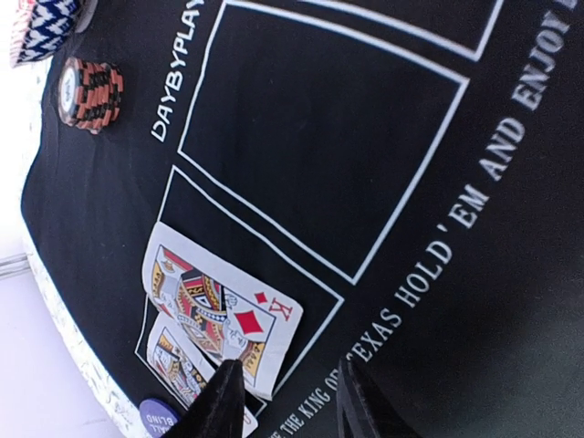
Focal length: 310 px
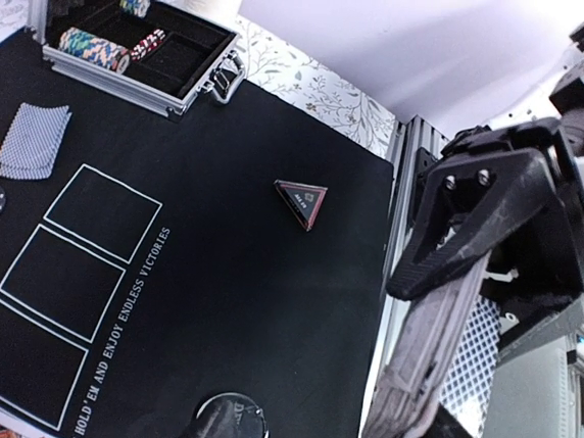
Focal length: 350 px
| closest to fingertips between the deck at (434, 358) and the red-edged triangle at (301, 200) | The deck |
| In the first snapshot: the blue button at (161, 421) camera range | 18.0 cm |
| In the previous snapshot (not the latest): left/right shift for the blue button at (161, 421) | Left: 9.3 cm |
